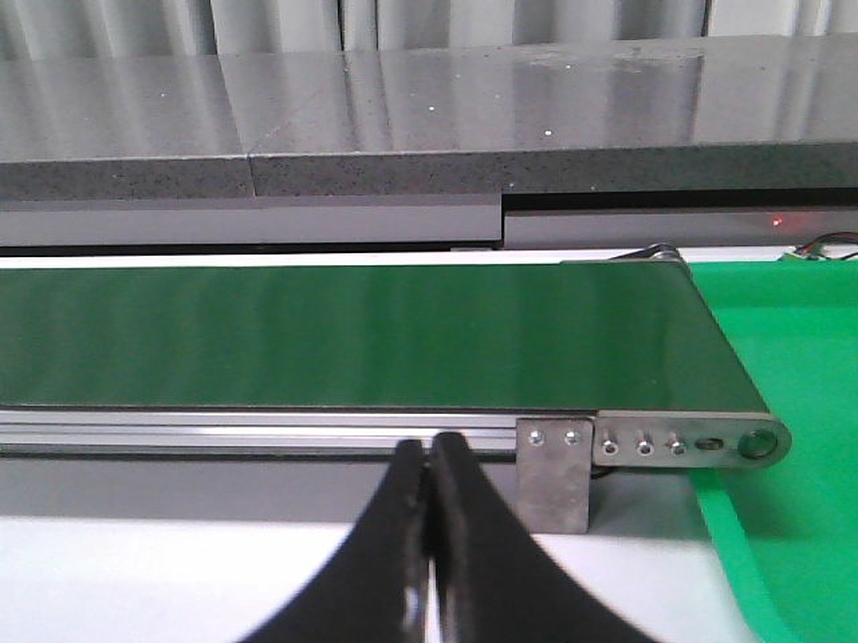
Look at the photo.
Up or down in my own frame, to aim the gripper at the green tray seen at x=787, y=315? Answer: Down.
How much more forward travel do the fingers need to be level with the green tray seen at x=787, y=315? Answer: 0.348 m.
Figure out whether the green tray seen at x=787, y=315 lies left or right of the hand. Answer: Right.
